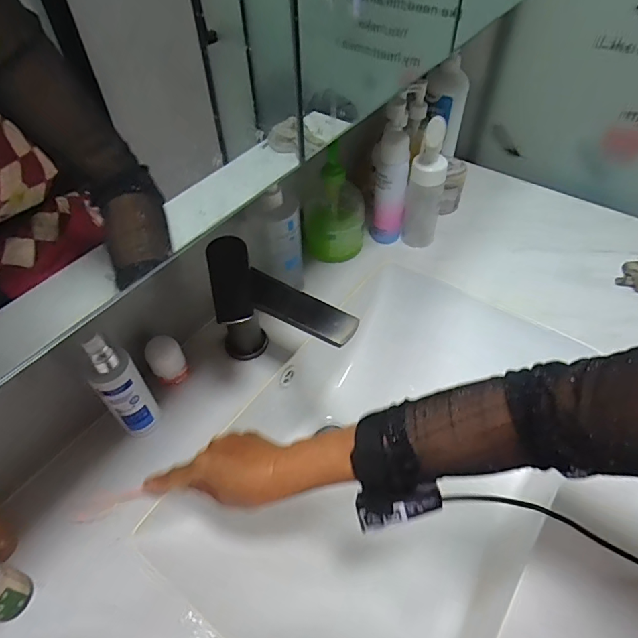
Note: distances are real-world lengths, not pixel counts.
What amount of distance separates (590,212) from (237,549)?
28.42 inches

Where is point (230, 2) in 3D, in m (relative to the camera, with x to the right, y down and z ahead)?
(-0.187, -0.674, 0.975)

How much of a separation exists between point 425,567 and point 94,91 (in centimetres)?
175.9

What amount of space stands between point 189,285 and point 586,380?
1.450 feet

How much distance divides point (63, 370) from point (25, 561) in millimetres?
185

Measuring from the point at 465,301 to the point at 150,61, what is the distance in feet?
3.827

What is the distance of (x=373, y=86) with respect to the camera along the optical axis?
900mm

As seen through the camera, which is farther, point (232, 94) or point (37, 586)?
point (232, 94)

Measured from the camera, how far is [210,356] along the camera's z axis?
1.807 ft

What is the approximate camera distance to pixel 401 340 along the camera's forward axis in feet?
2.114

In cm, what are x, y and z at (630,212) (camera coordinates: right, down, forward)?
(49.7, -17.0, 73.0)

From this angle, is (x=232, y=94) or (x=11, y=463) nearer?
(x=11, y=463)

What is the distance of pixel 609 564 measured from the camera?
0.410 meters

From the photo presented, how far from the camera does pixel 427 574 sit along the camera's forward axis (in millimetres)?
481

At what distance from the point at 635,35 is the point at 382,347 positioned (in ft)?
1.717

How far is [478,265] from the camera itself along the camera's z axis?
2.178ft

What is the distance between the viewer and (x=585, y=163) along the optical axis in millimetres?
736

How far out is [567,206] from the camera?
2.500ft

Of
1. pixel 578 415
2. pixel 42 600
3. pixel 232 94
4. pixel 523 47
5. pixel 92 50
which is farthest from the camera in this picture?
pixel 92 50

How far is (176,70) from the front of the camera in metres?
1.239

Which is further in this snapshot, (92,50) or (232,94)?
(92,50)

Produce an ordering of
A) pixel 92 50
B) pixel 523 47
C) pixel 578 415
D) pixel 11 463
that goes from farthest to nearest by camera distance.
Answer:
1. pixel 92 50
2. pixel 523 47
3. pixel 11 463
4. pixel 578 415

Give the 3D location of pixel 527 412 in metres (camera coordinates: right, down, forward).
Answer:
(0.137, 0.062, 0.303)
